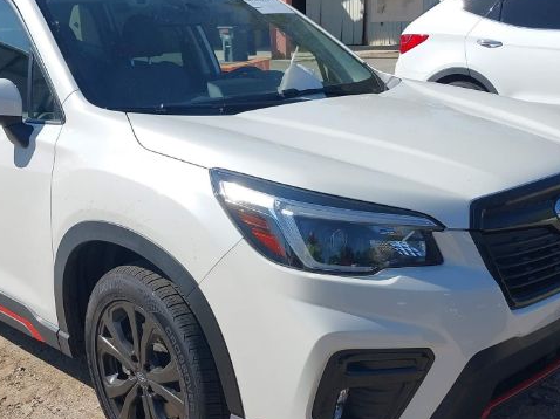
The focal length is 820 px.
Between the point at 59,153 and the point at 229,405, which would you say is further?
the point at 59,153

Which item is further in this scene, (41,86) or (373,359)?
(41,86)

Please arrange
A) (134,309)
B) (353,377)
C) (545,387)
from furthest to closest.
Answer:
(545,387) > (134,309) > (353,377)

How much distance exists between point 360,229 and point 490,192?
1.50ft

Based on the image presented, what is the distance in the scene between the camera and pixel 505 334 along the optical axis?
2.46 metres

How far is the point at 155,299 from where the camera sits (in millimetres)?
2669

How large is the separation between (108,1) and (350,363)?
2.06 metres

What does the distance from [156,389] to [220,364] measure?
1.34ft

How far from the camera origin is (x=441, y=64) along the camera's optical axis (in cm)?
832

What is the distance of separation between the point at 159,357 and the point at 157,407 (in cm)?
20

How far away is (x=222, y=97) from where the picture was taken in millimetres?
3343

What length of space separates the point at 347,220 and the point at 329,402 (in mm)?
531

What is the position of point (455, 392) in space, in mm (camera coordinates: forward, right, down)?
(2420, 515, 540)

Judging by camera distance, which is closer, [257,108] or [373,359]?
[373,359]

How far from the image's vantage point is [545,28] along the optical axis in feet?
25.9

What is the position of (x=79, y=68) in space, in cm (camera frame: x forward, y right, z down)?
(319, -79, -55)

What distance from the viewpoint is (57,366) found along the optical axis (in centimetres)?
399

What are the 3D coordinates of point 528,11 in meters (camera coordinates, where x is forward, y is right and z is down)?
(8.03, 2.40, -1.91)

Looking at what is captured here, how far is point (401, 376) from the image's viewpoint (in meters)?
2.37

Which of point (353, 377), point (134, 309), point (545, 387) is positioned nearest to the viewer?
point (353, 377)

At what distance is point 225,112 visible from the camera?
3.12 meters

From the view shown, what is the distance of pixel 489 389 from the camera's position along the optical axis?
248 cm

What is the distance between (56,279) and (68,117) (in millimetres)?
625
